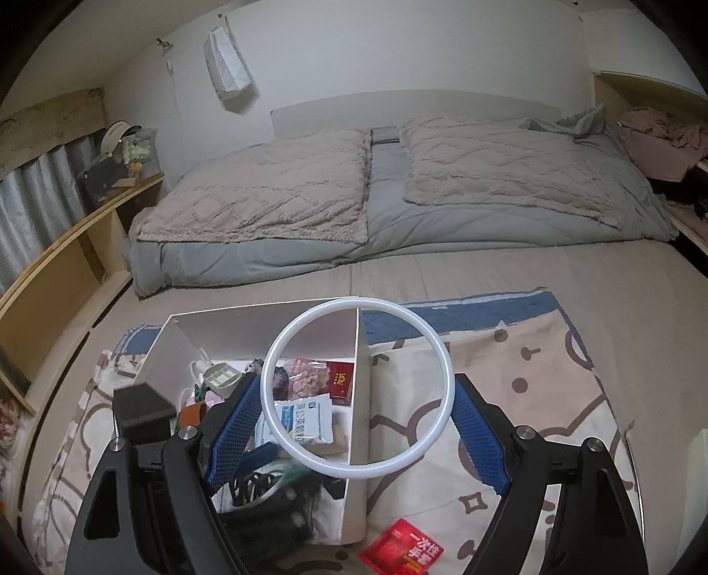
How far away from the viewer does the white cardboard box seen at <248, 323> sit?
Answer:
about 0.360 m
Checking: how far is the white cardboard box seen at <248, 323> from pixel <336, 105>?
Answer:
about 0.836 m
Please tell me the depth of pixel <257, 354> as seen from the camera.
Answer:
about 0.399 m
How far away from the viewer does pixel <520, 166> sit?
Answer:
about 0.563 m
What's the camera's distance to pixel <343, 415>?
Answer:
about 0.324 m
